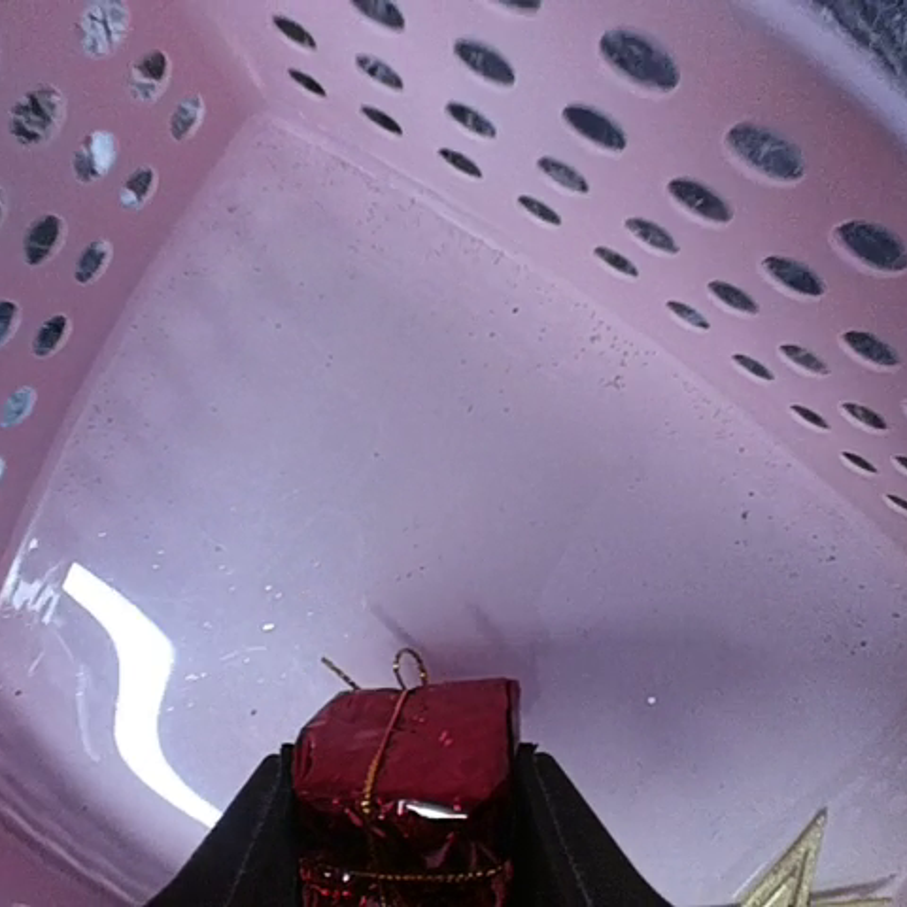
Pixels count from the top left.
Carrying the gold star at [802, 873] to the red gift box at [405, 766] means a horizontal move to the left in the frame.
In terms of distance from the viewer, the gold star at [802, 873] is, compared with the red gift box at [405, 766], farther.
